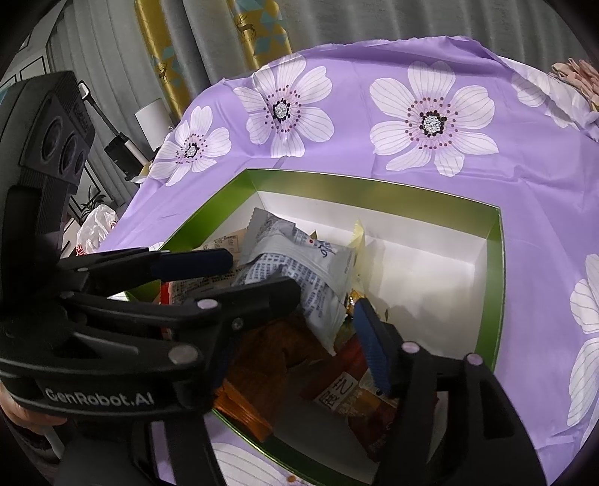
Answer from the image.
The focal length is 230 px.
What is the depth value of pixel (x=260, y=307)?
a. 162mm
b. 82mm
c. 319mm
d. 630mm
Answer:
b
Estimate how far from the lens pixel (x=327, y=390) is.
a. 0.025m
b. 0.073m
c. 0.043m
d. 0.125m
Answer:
d
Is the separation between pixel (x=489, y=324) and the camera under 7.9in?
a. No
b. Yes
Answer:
b
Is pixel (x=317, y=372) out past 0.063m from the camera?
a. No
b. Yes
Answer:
b
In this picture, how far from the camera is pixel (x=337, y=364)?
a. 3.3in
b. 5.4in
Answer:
b
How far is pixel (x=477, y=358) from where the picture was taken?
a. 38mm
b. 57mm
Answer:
b
